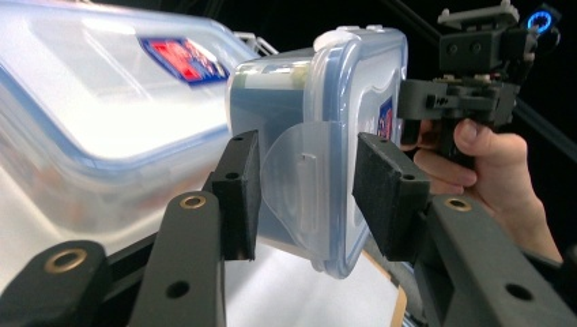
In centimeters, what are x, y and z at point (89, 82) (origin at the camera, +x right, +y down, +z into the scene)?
(-9.1, -3.7, 13.4)

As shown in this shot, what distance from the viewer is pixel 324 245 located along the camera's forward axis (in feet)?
0.46

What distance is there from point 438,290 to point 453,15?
26.0 centimetres

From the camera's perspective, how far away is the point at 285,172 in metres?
0.14

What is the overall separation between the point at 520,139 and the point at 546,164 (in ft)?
3.71

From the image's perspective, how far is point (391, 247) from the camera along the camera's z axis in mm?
85

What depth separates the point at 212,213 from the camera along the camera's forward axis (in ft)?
0.23

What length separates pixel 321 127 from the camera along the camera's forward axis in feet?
0.37

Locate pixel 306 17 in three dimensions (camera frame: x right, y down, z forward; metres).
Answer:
(0.084, -0.622, 1.253)

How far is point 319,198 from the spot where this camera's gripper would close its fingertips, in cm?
1.6

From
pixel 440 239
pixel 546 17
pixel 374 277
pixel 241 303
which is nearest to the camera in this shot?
pixel 440 239

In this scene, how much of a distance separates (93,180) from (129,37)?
106 mm

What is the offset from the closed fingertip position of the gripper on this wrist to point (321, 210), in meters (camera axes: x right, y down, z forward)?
(0.004, 0.014, 0.016)

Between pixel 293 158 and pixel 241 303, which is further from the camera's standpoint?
pixel 241 303

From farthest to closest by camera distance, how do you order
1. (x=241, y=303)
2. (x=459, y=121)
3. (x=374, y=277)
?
(x=374, y=277) → (x=241, y=303) → (x=459, y=121)

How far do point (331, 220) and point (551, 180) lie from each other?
4.344ft

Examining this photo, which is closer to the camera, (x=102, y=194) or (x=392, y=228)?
(x=392, y=228)

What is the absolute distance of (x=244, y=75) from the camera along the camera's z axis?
0.447 ft

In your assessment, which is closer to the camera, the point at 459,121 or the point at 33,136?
the point at 33,136

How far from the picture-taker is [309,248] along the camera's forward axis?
0.477 feet

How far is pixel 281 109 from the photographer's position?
12.4 cm

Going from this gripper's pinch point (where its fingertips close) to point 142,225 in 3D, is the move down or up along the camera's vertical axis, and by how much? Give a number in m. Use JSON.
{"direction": "down", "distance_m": 0.030}

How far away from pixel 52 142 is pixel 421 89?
0.607 ft

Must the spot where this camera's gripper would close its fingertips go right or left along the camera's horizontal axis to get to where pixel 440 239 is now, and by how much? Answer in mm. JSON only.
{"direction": "right", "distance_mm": 24}

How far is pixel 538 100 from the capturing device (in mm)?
1003

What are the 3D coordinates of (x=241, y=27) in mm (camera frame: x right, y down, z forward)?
(-218, -646, 1407)

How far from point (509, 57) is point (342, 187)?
203mm
